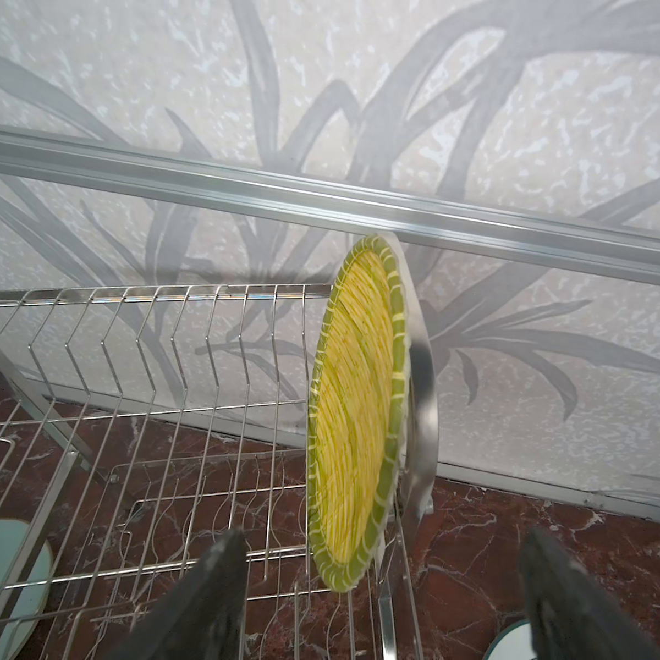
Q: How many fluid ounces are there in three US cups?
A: Three US cups hold 24 US fluid ounces.
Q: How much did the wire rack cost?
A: The photo doesn't show what the rack cost, so I can't tell.
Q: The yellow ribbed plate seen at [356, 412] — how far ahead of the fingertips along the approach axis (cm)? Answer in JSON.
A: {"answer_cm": 13.1}
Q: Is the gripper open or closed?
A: It is open.
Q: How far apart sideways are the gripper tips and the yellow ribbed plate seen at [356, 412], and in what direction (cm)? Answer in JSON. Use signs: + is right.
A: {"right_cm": -1.2}
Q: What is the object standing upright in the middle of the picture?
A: It is a round plate with a yellow, streaked face and a green rim.
